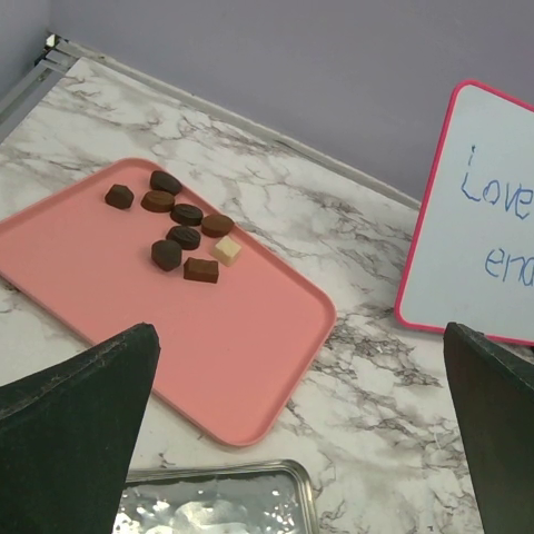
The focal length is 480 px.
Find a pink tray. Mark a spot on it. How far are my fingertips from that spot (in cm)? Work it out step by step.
Where the fingertips would meet: at (299, 334), depth ≈ 14.9 cm
Pink tray: at (244, 327), depth ≈ 49.9 cm
Forward = object depth − fingertip depth = 49.9 − 14.9 = 35.0 cm
Right of the fingertips ≈ -7.4 cm
Down from the fingertips ≈ 3.8 cm
Straight-line distance = √(forward² + right² + down²) = √(35.0² + (-7.4)² + 3.8²) = 36.0 cm
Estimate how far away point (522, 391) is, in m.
0.093
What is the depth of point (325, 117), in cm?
73.6
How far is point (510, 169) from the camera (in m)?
0.601
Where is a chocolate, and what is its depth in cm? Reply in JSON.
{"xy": [119, 197], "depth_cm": 50.5}
